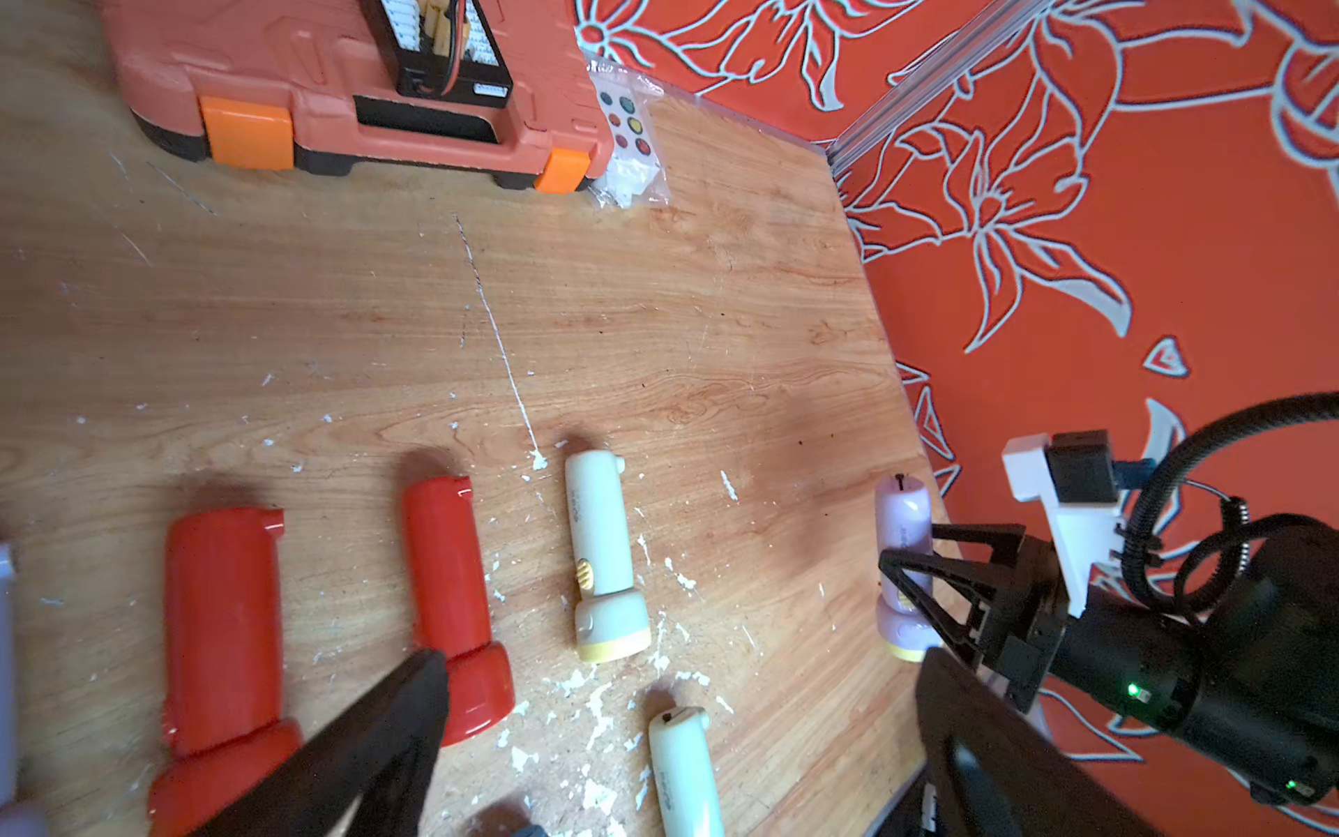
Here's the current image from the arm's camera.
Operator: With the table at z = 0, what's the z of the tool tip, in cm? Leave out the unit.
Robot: 22.4
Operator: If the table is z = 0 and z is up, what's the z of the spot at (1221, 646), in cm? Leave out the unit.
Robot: 25.8
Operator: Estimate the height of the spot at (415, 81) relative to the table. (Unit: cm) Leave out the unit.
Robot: 7.4
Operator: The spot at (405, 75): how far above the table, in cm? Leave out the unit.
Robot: 7.5
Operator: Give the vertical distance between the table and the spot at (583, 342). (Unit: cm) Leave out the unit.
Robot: 0.0
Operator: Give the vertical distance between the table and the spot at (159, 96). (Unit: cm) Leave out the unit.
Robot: 4.6
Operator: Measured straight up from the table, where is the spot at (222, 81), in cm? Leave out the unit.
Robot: 5.9
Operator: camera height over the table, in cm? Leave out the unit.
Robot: 31.1
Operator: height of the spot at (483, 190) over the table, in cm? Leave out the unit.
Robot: 0.0
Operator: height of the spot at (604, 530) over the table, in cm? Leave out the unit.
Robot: 3.4
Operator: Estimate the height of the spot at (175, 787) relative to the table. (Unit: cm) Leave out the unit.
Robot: 3.6
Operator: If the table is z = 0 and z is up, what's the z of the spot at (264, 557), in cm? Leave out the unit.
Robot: 2.7
